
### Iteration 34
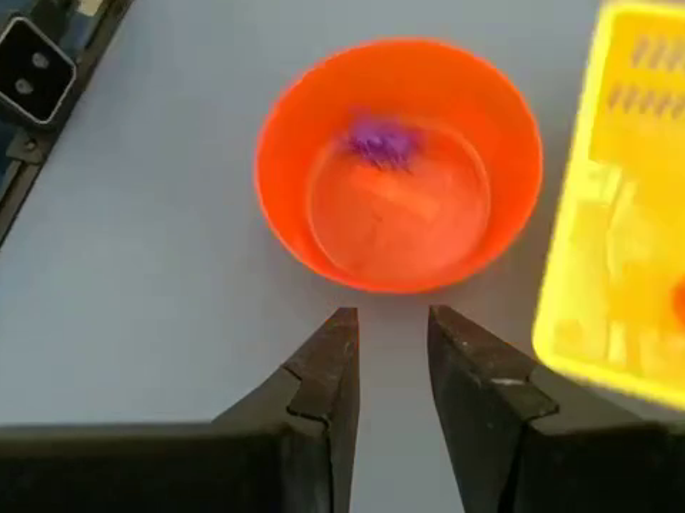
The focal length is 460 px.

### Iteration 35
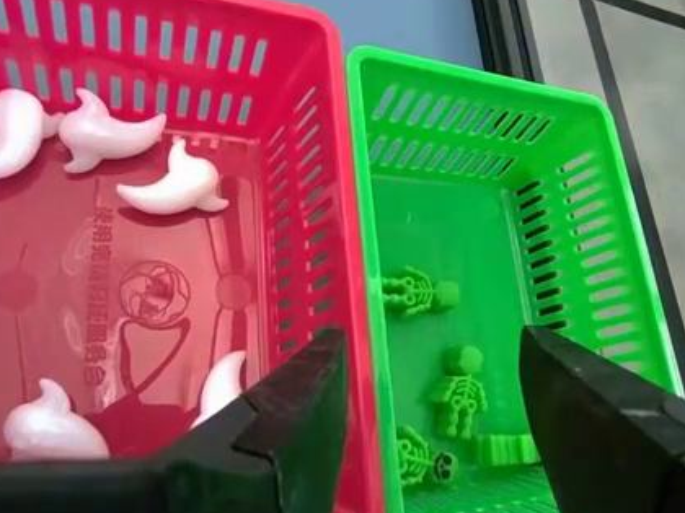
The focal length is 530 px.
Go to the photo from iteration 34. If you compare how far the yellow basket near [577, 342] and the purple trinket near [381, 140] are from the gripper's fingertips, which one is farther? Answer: the purple trinket
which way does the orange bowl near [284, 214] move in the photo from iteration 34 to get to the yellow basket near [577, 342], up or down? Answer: down
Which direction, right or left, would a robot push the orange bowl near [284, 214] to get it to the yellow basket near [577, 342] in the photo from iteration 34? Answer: right
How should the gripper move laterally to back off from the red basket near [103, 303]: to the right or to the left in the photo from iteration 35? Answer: right
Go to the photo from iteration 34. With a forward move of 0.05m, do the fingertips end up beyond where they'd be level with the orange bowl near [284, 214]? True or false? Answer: false
